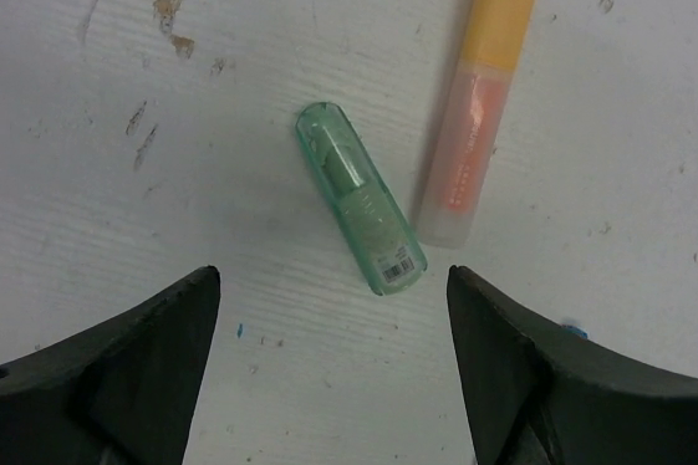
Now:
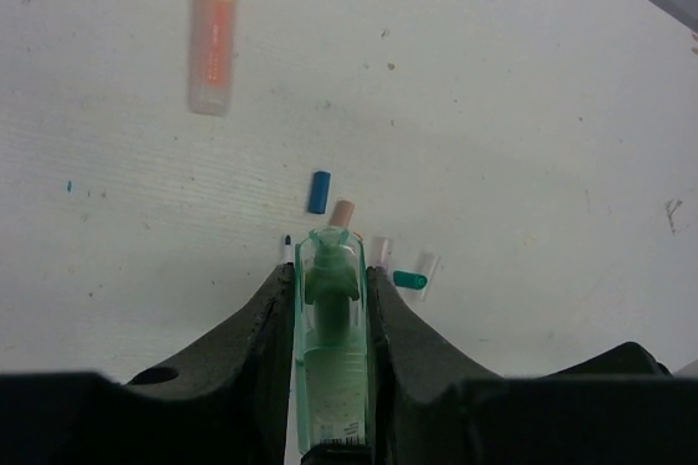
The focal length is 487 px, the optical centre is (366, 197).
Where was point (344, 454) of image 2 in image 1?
moved
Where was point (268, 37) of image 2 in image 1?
[544, 124]
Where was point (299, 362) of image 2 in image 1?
moved
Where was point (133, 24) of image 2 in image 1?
[354, 104]
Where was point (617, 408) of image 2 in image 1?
on the gripper
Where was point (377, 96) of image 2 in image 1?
[685, 216]
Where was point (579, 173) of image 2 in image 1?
out of view
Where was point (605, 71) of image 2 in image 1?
out of view
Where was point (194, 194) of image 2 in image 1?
[394, 348]
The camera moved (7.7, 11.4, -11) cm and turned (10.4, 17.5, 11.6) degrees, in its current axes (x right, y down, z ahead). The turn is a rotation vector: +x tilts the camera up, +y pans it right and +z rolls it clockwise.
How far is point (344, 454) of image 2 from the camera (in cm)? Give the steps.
In image 1: it moved, so can't triangulate
Depth: about 15.7 cm
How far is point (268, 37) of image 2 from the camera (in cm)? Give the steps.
In image 1: (544, 124)
Lens distortion: small
Without the rotation = (544, 124) rotated by (-10.4, -17.5, -11.6) degrees = (379, 197)
Disparity in y = 197 - 37 = 160 px
Pixels from centre = 197 - 197 = 0 px
Depth = (focal length * move down - pixels from centre * move ahead) / disparity = (487 * 11.4 - 0 * (-11)) / 160 = (5551.8 - 0) / 160 = 5551.8 / 160 = 34.7 cm
